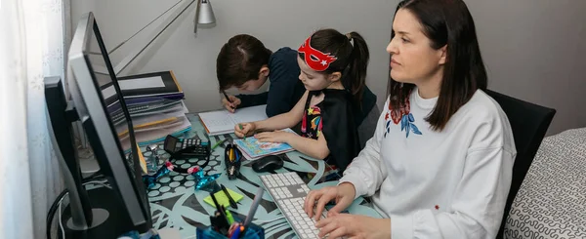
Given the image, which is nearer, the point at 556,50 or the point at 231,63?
the point at 231,63

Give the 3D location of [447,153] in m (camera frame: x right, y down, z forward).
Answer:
(0.36, 0.08, 1.13)

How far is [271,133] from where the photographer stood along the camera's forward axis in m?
1.56

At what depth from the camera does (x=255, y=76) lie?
6.23ft

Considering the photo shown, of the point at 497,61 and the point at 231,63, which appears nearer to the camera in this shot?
the point at 231,63

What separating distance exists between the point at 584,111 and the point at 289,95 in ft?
7.42

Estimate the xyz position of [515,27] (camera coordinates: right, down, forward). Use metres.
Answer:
(1.25, -0.51, 2.71)

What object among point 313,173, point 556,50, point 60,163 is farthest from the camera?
point 556,50

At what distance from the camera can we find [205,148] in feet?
4.73

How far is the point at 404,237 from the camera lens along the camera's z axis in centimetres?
105

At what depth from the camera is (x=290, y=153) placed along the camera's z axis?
57.6 inches

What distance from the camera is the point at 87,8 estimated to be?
71.3 inches

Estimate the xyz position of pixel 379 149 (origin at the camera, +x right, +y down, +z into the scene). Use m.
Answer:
(0.25, 0.09, 1.38)

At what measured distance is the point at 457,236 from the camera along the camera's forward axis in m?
1.03

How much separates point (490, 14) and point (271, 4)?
1267 millimetres

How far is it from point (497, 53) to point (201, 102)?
1.69 m

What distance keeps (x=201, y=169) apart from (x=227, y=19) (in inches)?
36.6

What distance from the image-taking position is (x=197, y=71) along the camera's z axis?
2.11m

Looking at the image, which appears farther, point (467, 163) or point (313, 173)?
point (313, 173)

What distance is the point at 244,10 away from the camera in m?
2.09

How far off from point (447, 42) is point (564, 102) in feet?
7.84

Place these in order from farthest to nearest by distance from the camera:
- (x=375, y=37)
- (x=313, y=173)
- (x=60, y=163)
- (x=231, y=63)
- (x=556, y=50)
(x=556, y=50)
(x=375, y=37)
(x=231, y=63)
(x=313, y=173)
(x=60, y=163)

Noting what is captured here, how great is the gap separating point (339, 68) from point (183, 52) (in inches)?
31.3
